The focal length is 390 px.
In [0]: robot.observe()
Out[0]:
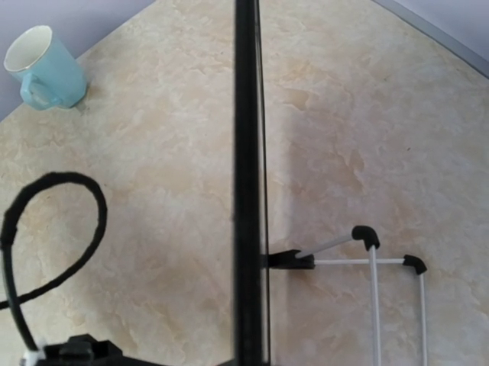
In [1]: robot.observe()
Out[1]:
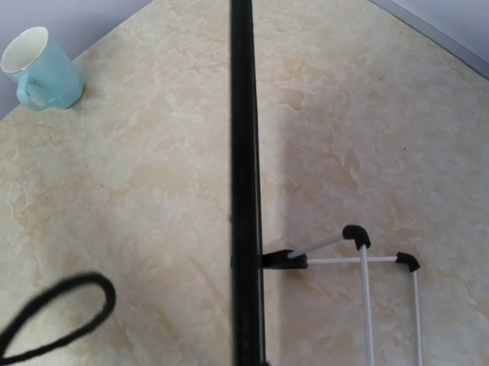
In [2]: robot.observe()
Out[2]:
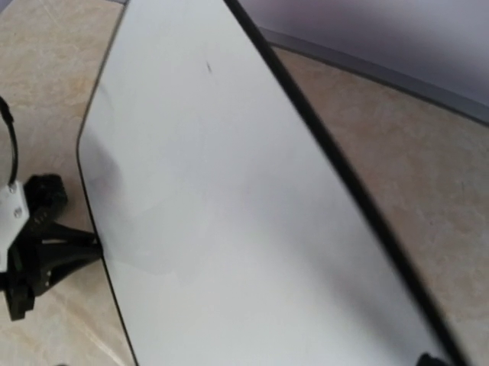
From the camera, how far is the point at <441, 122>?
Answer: 0.421 m.
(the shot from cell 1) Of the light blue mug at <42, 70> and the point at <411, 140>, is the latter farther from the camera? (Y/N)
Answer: N.
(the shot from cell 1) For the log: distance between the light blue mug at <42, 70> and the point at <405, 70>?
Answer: 0.469 m.
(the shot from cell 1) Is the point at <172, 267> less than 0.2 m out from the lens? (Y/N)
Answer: N.
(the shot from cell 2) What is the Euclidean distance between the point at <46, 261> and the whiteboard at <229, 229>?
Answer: 0.212 m.
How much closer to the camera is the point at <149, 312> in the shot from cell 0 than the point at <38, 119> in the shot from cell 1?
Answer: 0.165 m.
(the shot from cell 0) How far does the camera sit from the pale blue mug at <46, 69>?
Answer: 0.479 m.
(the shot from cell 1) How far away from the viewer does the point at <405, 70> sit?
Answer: 0.446 m.
